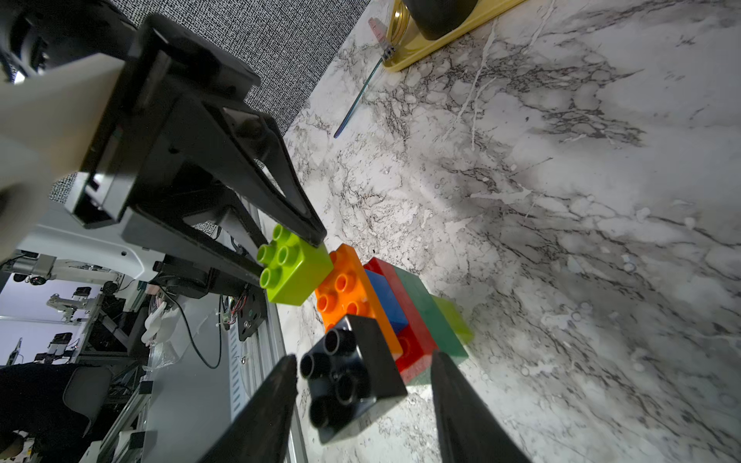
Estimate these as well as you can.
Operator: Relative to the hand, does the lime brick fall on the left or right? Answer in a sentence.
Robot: For alignment with the lime brick, the direction of travel is left.
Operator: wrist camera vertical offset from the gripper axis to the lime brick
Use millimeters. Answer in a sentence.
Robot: In the wrist view, the vertical jog that puts the tool tip in line with the lime brick is 12 mm up.
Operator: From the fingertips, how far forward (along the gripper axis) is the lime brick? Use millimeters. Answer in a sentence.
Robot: To be level with the lime brick, the gripper must still advance 40 mm.
